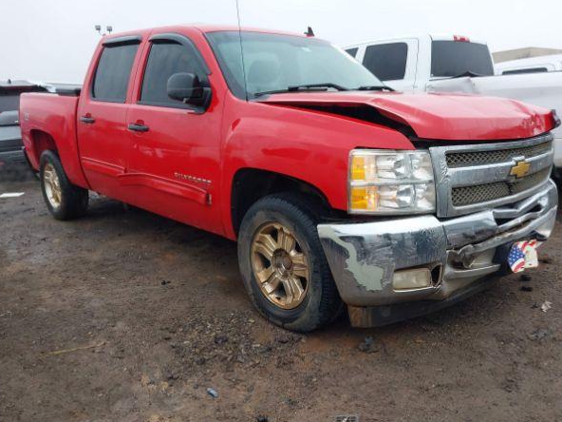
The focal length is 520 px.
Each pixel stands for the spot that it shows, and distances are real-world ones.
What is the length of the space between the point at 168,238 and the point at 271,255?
7.24 feet

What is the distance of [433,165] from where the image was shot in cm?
256

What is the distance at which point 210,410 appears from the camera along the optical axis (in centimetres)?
245

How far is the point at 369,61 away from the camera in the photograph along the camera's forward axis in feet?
23.4

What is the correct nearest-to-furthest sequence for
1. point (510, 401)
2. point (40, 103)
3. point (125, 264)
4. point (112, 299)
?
point (510, 401) → point (112, 299) → point (125, 264) → point (40, 103)

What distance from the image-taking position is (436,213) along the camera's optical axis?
2589 millimetres

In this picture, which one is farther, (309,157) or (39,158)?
(39,158)

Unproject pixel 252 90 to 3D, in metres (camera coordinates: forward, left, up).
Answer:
(3.43, 0.19, 0.80)

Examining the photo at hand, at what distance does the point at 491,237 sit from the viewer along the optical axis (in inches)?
110

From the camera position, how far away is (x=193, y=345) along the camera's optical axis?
9.89 ft

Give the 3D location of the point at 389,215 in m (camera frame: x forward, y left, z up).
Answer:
(2.57, -0.54, -0.02)

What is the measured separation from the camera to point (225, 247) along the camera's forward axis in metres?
4.75

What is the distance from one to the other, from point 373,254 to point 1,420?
1.91m

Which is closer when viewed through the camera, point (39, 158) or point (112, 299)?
point (112, 299)

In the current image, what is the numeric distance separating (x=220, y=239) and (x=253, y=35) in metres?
1.94

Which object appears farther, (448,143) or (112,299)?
(112,299)

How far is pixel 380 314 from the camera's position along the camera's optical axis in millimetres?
2710

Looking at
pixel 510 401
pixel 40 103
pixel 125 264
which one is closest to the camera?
pixel 510 401

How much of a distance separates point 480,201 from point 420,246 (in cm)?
54

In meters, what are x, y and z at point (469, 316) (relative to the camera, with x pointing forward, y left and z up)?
(3.22, -1.18, -0.66)

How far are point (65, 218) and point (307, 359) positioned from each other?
4.03 metres

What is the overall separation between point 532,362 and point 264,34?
9.66 ft

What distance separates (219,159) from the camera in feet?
11.0
